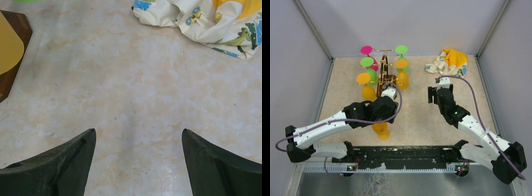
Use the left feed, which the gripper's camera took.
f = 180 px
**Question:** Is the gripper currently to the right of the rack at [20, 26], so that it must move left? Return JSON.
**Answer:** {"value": true}

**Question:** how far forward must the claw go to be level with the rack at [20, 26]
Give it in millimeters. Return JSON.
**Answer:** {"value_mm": 270}

